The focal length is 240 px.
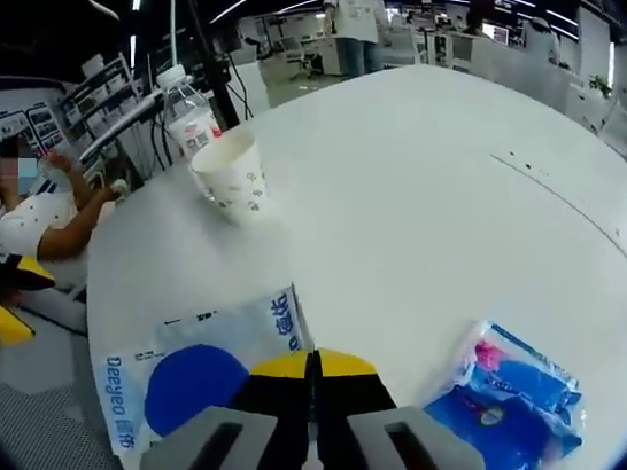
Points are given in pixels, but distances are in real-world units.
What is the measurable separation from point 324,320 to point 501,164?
311 mm

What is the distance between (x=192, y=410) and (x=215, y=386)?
0.099 feet

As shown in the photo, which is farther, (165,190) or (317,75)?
(317,75)

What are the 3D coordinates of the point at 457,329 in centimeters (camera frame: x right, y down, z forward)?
(10.4, 6.7, 14.3)

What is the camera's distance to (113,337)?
0.592 feet

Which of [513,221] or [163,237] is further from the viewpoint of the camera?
[163,237]

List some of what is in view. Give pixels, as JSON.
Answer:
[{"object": "blue-pink packet", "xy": [508, 400]}, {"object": "seated person", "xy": [37, 209]}]

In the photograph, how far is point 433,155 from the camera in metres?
0.28

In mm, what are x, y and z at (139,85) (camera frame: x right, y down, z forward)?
(-2938, -2610, 2746)

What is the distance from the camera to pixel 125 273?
0.791 ft

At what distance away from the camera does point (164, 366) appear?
0.479 feet

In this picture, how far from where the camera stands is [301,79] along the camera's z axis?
364.7cm

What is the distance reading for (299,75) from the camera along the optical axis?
3.78 m

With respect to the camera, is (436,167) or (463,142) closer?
(436,167)

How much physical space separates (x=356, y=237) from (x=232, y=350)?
14.0cm

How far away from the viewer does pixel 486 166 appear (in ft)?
0.83

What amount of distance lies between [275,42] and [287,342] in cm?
512.6

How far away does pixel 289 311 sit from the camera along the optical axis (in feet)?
0.53
